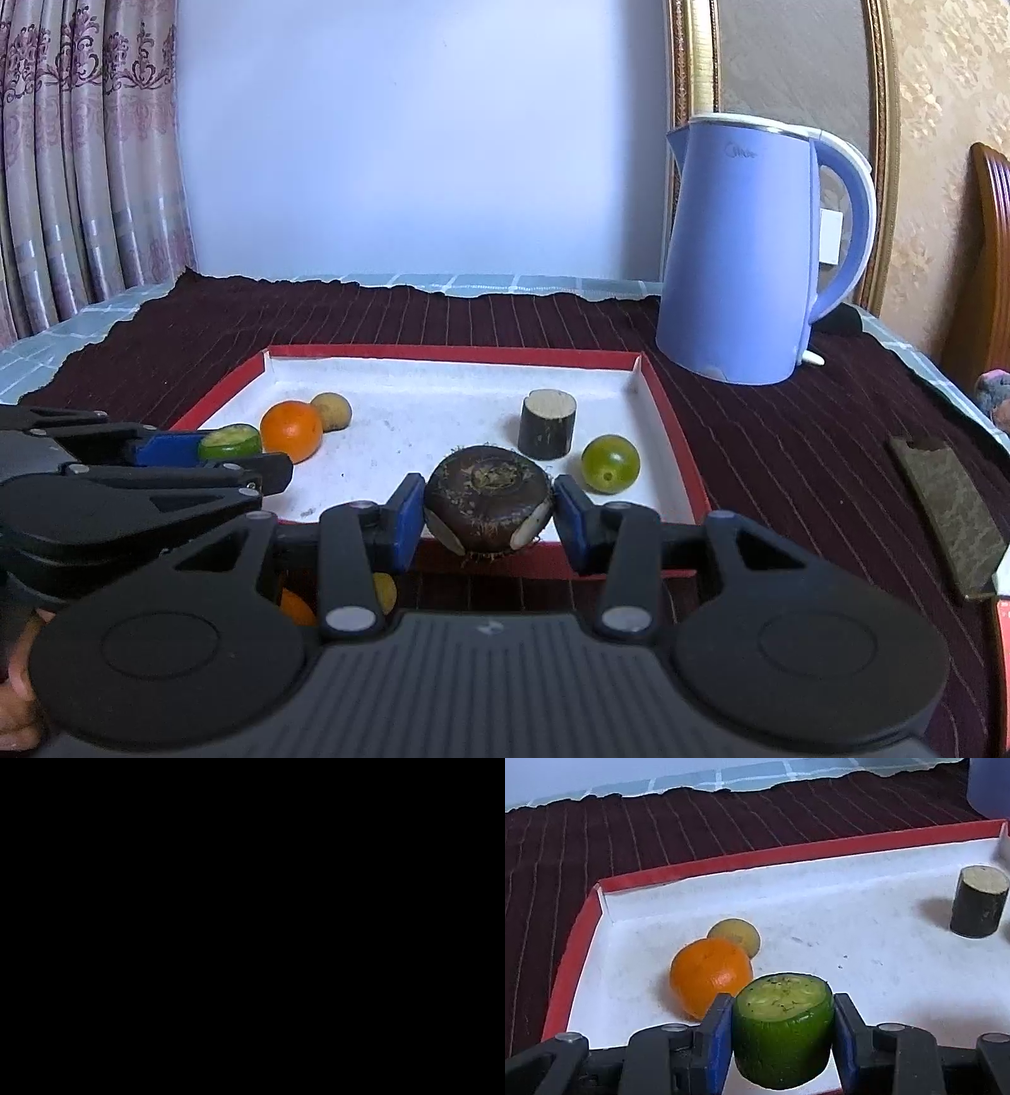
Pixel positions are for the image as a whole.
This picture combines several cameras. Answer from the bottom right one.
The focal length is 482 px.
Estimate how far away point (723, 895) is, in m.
0.325
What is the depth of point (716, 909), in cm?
32.4
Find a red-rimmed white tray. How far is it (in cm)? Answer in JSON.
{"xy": [787, 856], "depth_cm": 32.8}
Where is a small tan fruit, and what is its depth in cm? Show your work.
Location: (734, 936)
Endpoints: (716, 924), (760, 946)
Size in pixels = sqrt((760 - 716)^2 + (946 - 924)^2) = 49 px
Actual size ≈ 2.8 cm
Depth = focal length * actual size / size in pixels = 482 * 2.8 / 49 = 27.5 cm
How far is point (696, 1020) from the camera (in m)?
0.238
